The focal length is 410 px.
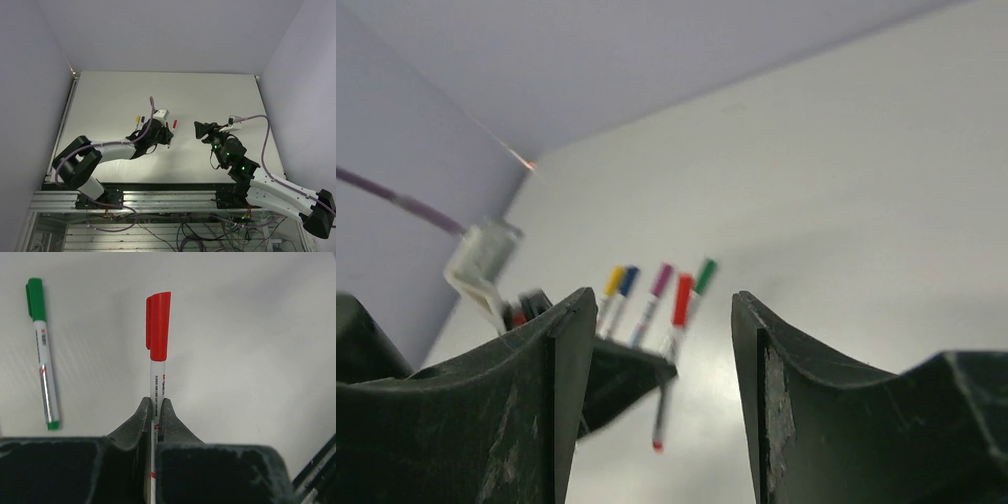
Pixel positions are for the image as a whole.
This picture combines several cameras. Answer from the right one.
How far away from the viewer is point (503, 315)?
247 millimetres

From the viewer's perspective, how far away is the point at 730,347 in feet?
1.30

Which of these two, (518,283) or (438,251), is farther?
(438,251)

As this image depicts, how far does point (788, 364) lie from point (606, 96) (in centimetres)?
74.5

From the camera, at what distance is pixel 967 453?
0.03 m

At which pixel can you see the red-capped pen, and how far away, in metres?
[681,300], 0.327 metres

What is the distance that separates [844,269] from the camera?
1.243 feet

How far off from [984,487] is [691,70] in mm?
699

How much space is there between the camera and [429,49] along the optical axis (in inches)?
28.82

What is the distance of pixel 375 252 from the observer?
27.07 inches

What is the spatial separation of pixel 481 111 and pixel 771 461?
928 millimetres

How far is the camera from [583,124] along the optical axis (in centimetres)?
81.6

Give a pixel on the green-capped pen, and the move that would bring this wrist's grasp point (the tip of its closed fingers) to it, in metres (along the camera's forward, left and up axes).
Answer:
(705, 275), offset (0.310, -0.031, -0.013)

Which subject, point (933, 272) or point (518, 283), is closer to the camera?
point (933, 272)

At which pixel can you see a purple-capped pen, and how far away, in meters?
(662, 279), 0.490 meters

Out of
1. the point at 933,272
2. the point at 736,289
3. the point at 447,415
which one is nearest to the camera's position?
the point at 447,415

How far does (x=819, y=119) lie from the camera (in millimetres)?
510

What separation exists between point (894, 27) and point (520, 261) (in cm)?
65.7

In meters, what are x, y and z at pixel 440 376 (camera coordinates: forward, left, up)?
(0.075, 0.044, -0.023)

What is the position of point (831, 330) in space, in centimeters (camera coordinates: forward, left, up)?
(35.4, -13.1, -7.0)
